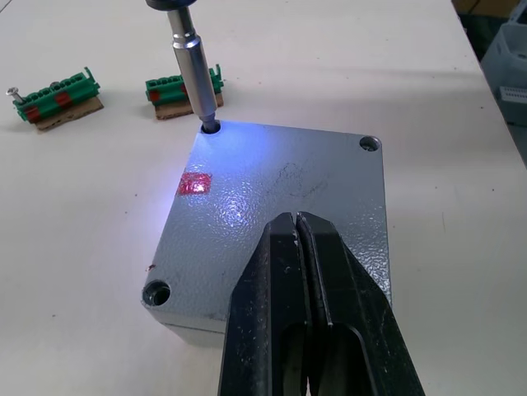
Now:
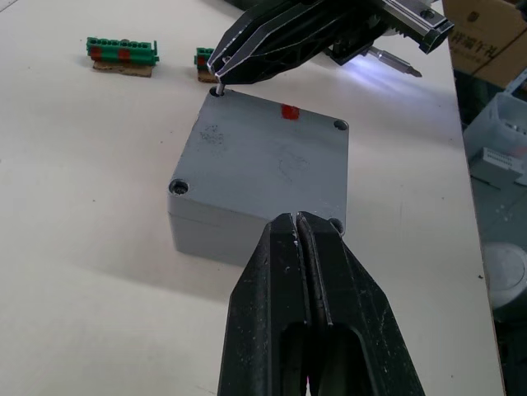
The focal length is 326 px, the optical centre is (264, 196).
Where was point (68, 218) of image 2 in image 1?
[27, 340]
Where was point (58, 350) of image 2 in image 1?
out of view
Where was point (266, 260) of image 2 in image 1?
on the gripper
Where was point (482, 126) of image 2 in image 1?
[492, 65]
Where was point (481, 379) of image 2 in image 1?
out of view
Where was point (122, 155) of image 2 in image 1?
[83, 236]
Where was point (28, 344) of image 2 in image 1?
out of view
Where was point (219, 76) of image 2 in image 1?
moved
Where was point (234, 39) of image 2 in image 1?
moved
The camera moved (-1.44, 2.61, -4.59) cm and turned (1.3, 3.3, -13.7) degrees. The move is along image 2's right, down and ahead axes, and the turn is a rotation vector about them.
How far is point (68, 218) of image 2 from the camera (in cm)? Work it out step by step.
In image 1: (27, 340)
Lens distortion: small
Without the rotation = (27, 340) rotated by (-1.3, -3.3, 13.7) degrees = (-36, 290)
Shift in x = -36 − 68 = -104 px
Pixels from centre = -36 − 264 = -300 px
Depth = (focal length × move right − pixels from centre × move ahead) / shift = (326 × (-1.44) − (-300) × (-4.59)) / (-104) = (-469.44 − 1377) / (-104) = -1846.44 / (-104) = 17.8 cm
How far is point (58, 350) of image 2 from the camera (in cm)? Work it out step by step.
In image 1: out of view, so can't triangulate
Estimated depth ≈ 14.2 cm
